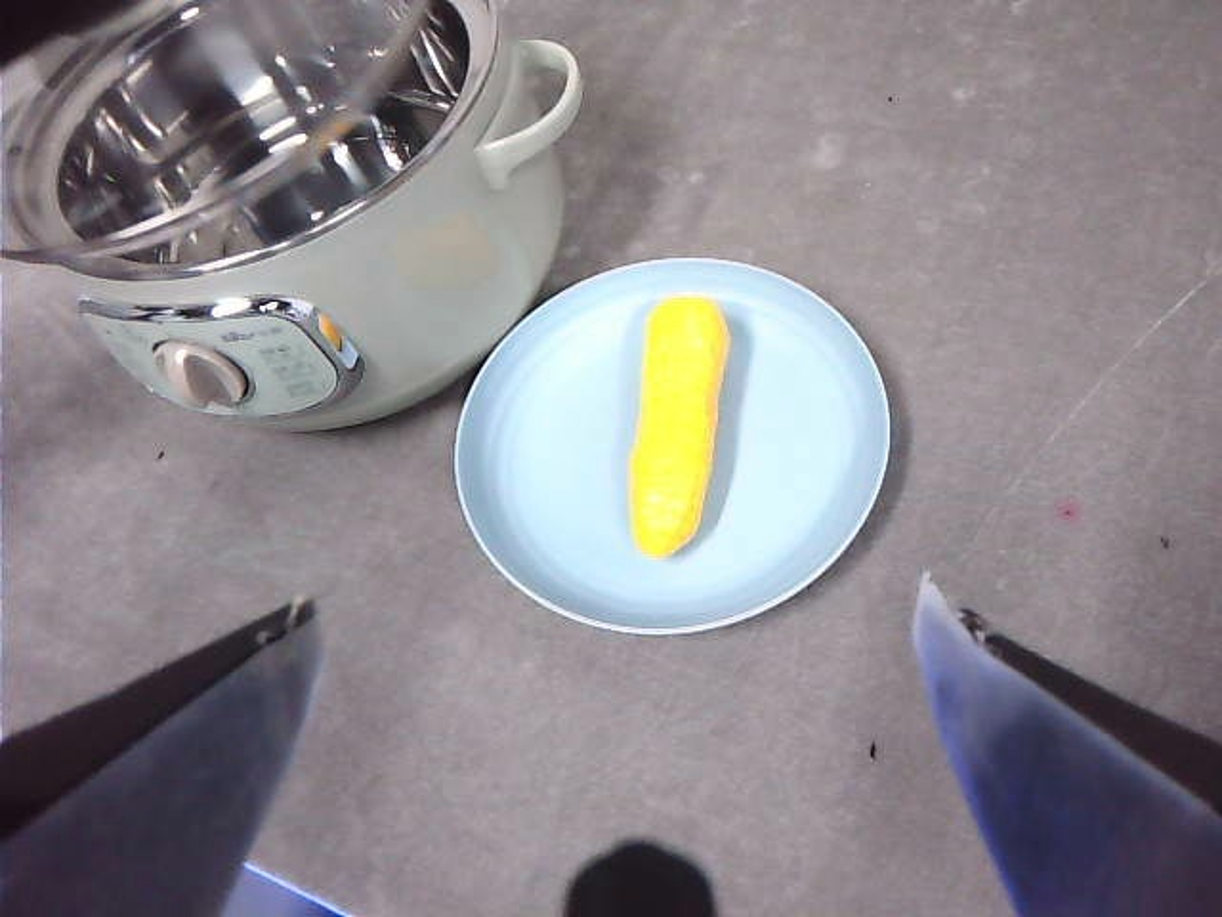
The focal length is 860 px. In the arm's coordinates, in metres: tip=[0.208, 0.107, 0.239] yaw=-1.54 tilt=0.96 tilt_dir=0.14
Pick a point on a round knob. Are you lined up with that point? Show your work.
Round knob: at (201, 373)
Going straight down, the gripper lands at: (709, 859)
Gap right in the picture ≈ -0.204 m
Gap up in the picture ≈ 0.178 m
Picture right, in the arm's axes = (cos(yaw), sin(yaw)) = (cos(-1.54), sin(-1.54)) = (0.031, -1.000)
Picture up, in the arm's axes = (-sin(yaw), cos(yaw)) = (1.000, 0.031)
Move = gap right × picture right + gap up × picture up = -0.204 × (0.031, -1.000) + 0.178 × (1.000, 0.031) = (0.172, 0.210) m
Target = tip + move = (0.208, 0.107) + (0.172, 0.210) = (0.380, 0.317) m
Length of the move = √(0.172² + 0.210²) = 0.271 m
Lined up (within 0.02 m)? 0.271 ≥ 0.02, so no
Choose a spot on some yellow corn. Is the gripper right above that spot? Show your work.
Yellow corn: at (684, 333)
Going straight down, the gripper lands at: (709, 859)
Gap right in the picture ≈ 0.001 m
Gap up in the picture ≈ 0.213 m
Picture right, in the arm's axes = (cos(yaw), sin(yaw)) = (cos(-1.54), sin(-1.54)) = (0.031, -1.000)
Picture up, in the arm's axes = (-sin(yaw), cos(yaw)) = (1.000, 0.031)
Move = gap right × picture right + gap up × picture up = 0.001 × (0.031, -1.000) + 0.213 × (1.000, 0.031) = (0.213, 0.006) m
Target = tip + move = (0.208, 0.107) + (0.213, 0.006) = (0.421, 0.113) m
Length of the move = √(0.213² + 0.006²) = 0.213 m
Lined up (within 0.02 m)? 0.213 ≥ 0.02, so no
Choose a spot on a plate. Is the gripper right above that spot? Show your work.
Plate: at (548, 411)
Going straight down, the gripper lands at: (709, 859)
Gap right in the picture ≈ -0.071 m
Gap up in the picture ≈ 0.202 m
Picture right, in the arm's axes = (cos(yaw), sin(yaw)) = (cos(-1.54), sin(-1.54)) = (0.031, -1.000)
Picture up, in the arm's axes = (-sin(yaw), cos(yaw)) = (1.000, 0.031)
Move = gap right × picture right + gap up × picture up = -0.071 × (0.031, -1.000) + 0.202 × (1.000, 0.031) = (0.200, 0.077) m
Target = tip + move = (0.208, 0.107) + (0.200, 0.077) = (0.408, 0.184) m
Length of the move = √(0.200² + 0.077²) = 0.214 m
Lined up (within 0.02 m)? 0.214 ≥ 0.02, so no
